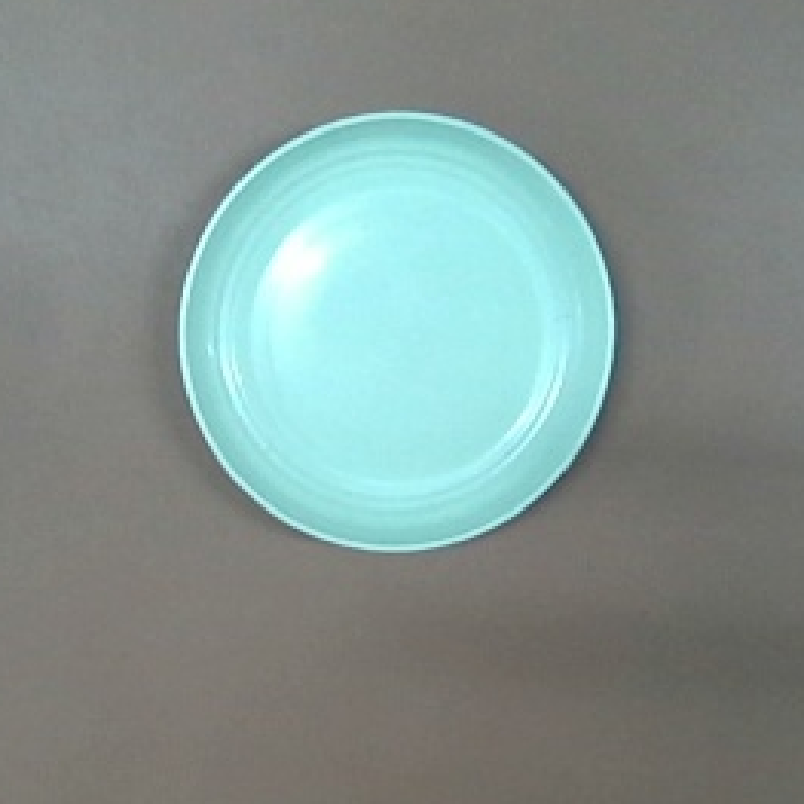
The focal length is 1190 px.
What does the plate measure across?
1: 19.9 cm
2: 34.2 cm
1
What is the distance between the camera and the plate?
1: 39.7 cm
2: 28.2 cm
3: 78.7 cm
4: 55.9 cm
4
